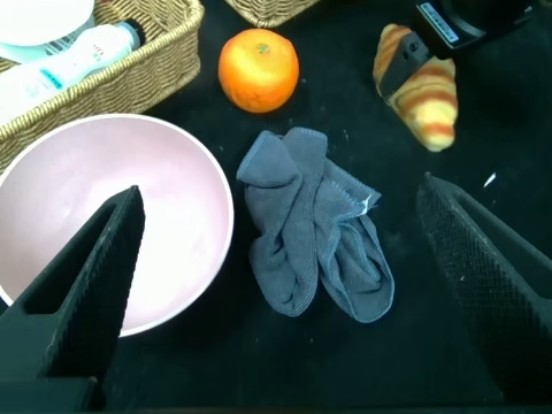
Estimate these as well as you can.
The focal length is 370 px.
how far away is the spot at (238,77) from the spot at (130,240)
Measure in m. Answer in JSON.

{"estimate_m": 0.250}

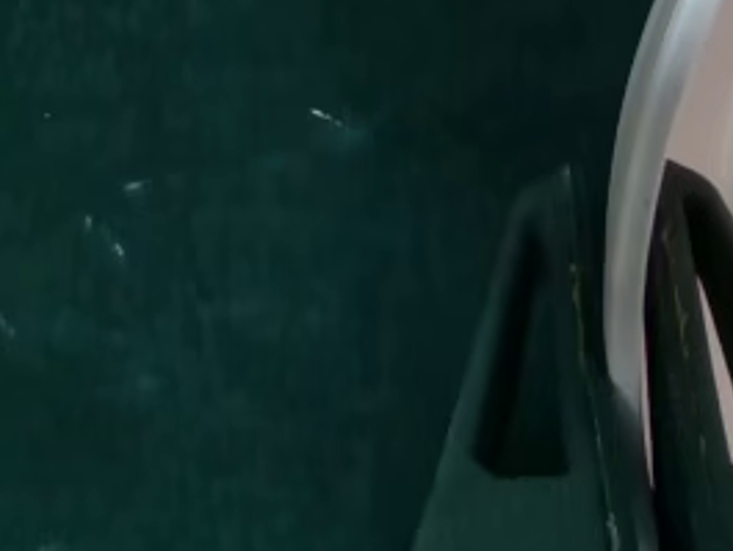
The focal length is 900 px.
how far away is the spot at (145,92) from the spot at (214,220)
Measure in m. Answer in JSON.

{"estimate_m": 0.022}

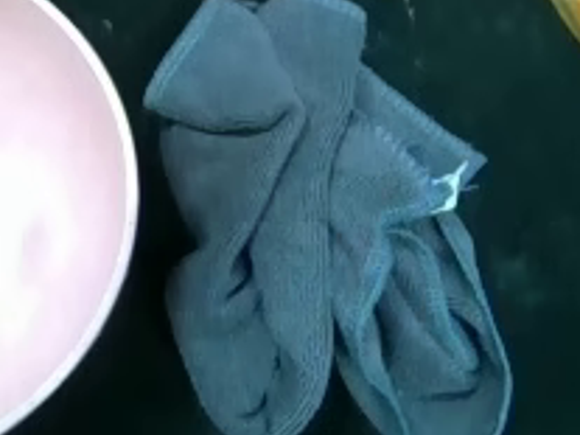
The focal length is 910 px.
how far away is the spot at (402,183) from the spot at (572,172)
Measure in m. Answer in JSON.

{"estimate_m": 0.109}

